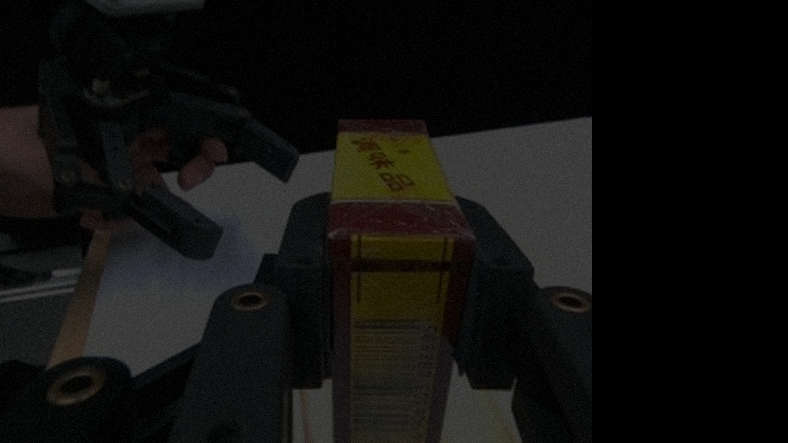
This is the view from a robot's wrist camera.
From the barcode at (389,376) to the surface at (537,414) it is 0.032 m.
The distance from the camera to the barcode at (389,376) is 0.093 m.
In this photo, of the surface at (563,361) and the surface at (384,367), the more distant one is the surface at (384,367).
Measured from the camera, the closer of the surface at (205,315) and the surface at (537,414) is the surface at (537,414).
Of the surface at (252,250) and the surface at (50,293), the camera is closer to the surface at (252,250).
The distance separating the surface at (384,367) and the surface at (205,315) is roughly 0.201 m.
